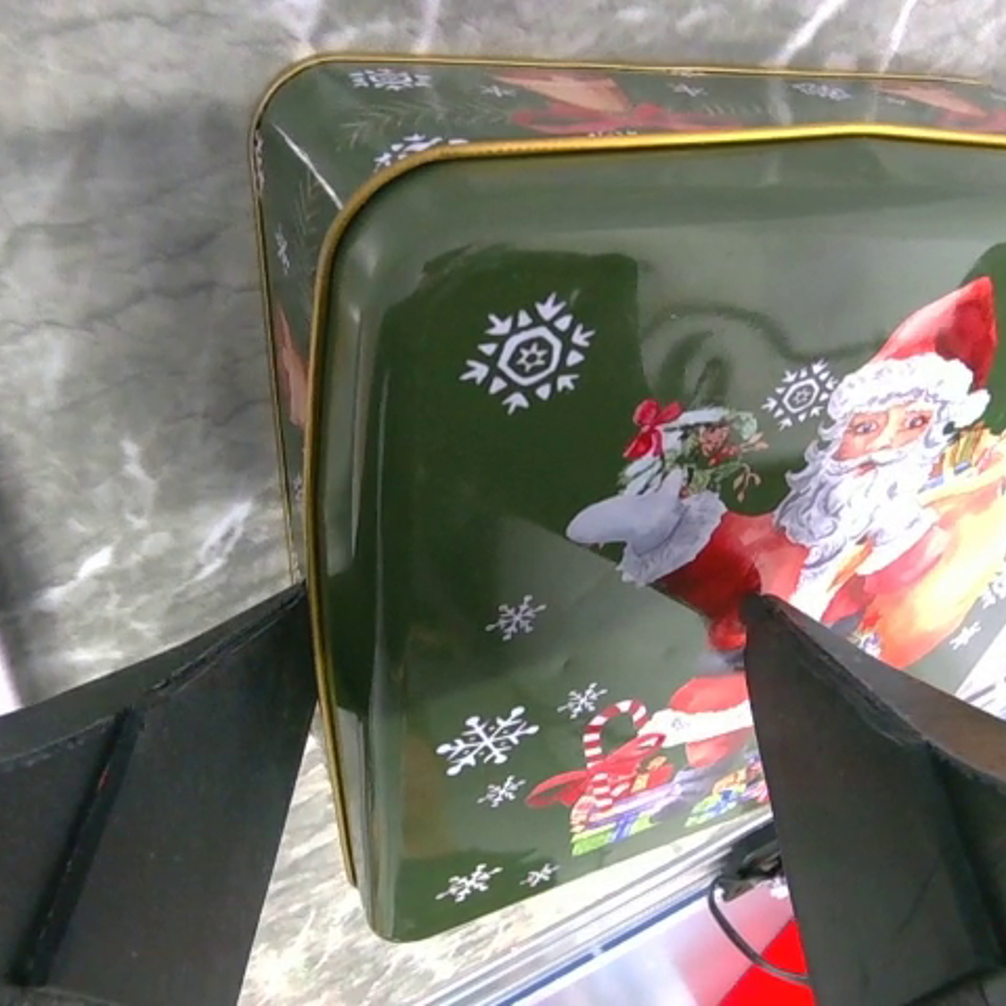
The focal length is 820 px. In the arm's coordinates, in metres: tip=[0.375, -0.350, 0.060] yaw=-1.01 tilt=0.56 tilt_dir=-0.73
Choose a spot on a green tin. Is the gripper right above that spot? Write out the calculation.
Green tin: pixel (646, 346)
Going straight down, the gripper lands at: (534, 605)
Offset right in the picture ~ 0.008 m
Offset up in the picture ~ 0.060 m
Picture right, in the arm's axes = (cos(yaw), sin(yaw)) = (cos(-1.01), sin(-1.01)) = (0.532, -0.847)
Picture up, in the arm's axes = (-sin(yaw), cos(yaw)) = (0.847, 0.532)
Move = offset right * picture right + offset up * picture up = 0.008 * (0.532, -0.847) + 0.060 * (0.847, 0.532) = (0.055, 0.025) m
Target = tip + move = (0.375, -0.350) + (0.055, 0.025) = (0.430, -0.325) m
Distance to move = sqrt(0.055**2 + 0.025**2) = 0.060 m
Lined up (within 0.02 m)? 0.060 >= 0.02, so no
